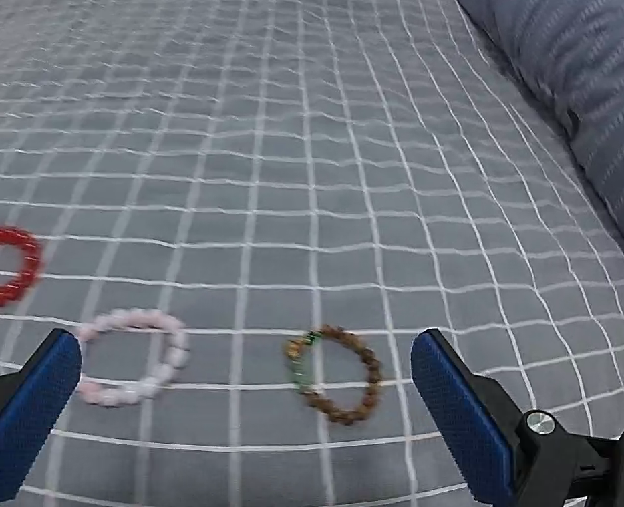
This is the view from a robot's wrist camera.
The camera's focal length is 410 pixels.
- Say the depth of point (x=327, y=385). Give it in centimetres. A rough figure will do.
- 24 cm
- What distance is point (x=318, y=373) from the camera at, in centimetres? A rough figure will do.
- 24 cm
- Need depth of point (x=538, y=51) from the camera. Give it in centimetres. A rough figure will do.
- 50 cm
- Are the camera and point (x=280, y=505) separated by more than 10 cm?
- yes
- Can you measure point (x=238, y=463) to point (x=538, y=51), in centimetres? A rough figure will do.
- 64 cm
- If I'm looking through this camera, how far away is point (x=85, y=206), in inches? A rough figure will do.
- 12 in
